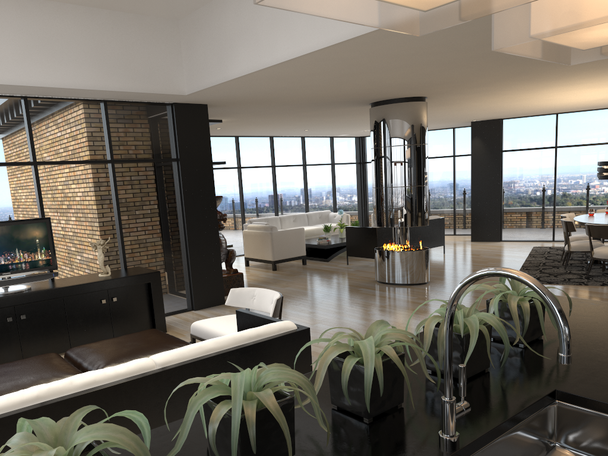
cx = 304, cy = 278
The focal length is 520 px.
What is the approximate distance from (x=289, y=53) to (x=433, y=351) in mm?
3811

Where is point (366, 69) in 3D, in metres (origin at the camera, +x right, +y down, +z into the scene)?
(0.63, -2.11, 5.30)

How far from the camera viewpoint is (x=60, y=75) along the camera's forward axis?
530 cm

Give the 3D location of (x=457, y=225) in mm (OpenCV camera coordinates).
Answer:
(4010, -1382, 13694)

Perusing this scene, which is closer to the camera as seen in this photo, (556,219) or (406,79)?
(406,79)

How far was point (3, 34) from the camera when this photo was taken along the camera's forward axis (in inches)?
195

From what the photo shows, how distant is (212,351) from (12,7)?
4236 mm

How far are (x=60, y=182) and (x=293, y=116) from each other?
4.17m

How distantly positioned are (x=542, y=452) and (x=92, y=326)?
205 inches

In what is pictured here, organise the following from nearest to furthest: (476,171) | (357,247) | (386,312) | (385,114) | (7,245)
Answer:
(7,245)
(386,312)
(385,114)
(357,247)
(476,171)

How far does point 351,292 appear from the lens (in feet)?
25.4

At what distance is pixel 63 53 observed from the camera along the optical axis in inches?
208

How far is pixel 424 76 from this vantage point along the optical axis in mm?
5885

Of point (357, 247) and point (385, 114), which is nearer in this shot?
point (385, 114)

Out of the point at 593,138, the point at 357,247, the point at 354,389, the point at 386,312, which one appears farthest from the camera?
the point at 593,138

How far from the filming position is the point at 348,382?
4.45 ft

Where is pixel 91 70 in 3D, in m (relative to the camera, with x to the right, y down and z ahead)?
(-2.22, -2.17, 5.48)

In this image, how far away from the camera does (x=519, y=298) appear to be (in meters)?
1.83

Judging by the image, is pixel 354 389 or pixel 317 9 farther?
pixel 354 389

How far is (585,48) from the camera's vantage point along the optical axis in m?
1.83

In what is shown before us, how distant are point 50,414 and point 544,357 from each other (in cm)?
209

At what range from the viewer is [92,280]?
18.6 ft

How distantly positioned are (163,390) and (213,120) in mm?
6748
